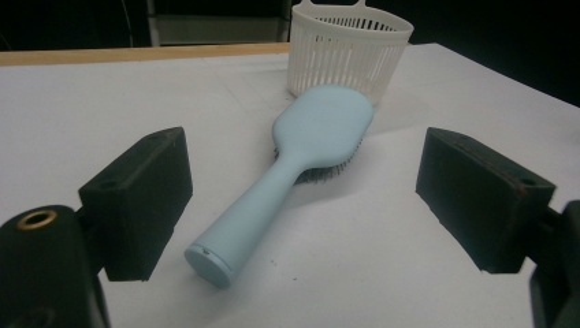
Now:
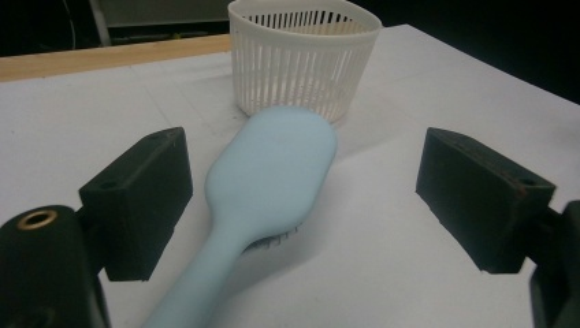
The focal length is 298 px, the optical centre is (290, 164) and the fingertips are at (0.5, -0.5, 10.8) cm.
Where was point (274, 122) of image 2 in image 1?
[323, 93]
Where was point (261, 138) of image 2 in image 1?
[314, 102]
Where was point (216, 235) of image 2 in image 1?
[281, 161]
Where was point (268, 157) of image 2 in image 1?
[320, 114]
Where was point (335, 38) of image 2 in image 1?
[375, 33]
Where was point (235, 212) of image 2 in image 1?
[296, 145]
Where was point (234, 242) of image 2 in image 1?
[294, 167]
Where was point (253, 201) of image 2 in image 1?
[309, 140]
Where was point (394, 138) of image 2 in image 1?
[419, 125]
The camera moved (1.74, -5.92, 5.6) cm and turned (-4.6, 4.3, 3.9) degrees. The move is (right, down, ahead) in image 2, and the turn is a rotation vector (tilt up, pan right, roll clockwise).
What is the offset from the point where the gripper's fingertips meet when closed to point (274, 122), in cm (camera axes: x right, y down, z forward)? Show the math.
Match in image 1: (323, 93)
Lens distortion: small
Without the rotation = (323, 93) rotated by (4.6, -4.3, -3.9) degrees = (295, 66)
Shift in y = 66 - 122 = -56 px
Pixels from centre = 66 - 164 = -98 px
Depth = (focal length × move down - pixels from centre × move ahead) / shift = (298 × (-5.92) - (-98) × 5.6) / (-56) = (-1764.16 - (-548.8)) / (-56) = -1215.36 / (-56) = 21.7 cm
Right of the camera = (x - centre x) × depth / focal length = (274 - 290) × 21.7 / 298 = -1.2 cm
Down from the camera = (y - centre y) × depth / focal length = (122 - 164) × 21.7 / 298 = -3.1 cm
Offset = (right, down, depth) - fingertips = (-1.2, -3.1, 21.7) - (0.5, -0.5, 10.8) = (-1.7, -2.6, 10.9) cm
Would closing now pinch that exact spot? no
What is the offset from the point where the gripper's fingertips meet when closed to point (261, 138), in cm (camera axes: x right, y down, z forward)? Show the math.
Match in image 1: (314, 102)
Lens distortion: small
Without the rotation = (314, 102) rotated by (4.6, -4.3, -3.9) degrees = (287, 76)
Shift in y = 76 - 138 = -62 px
Pixels from centre = 76 - 164 = -88 px
Depth = (focal length × move down - pixels from centre × move ahead) / shift = (298 × (-5.92) - (-88) × 5.6) / (-62) = (-1764.16 - (-492.8)) / (-62) = -1271.36 / (-62) = 20.5 cm
Right of the camera = (x - centre x) × depth / focal length = (261 - 290) × 20.5 / 298 = -2.0 cm
Down from the camera = (y - centre y) × depth / focal length = (138 - 164) × 20.5 / 298 = -1.8 cm
Offset = (right, down, depth) - fingertips = (-2.0, -1.8, 20.5) - (0.5, -0.5, 10.8) = (-2.5, -1.3, 9.7) cm
Would closing now pinch that exact spot? no
